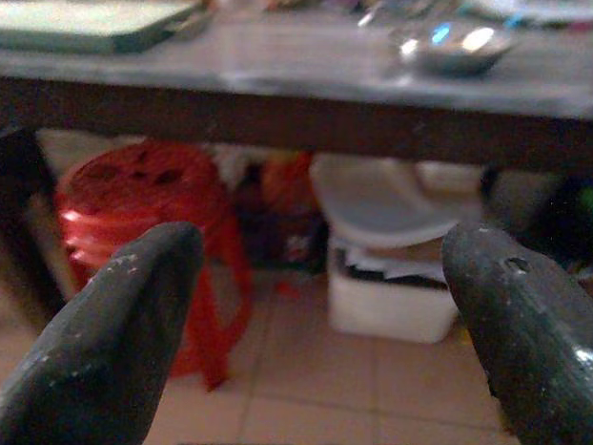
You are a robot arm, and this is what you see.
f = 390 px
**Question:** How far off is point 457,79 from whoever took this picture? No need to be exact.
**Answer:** Approx. 42 cm

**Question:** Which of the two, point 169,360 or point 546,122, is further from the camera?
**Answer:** Point 546,122

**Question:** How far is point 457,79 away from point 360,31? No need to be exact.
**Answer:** Approx. 25 cm

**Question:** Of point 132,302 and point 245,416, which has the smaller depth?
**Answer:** Point 132,302

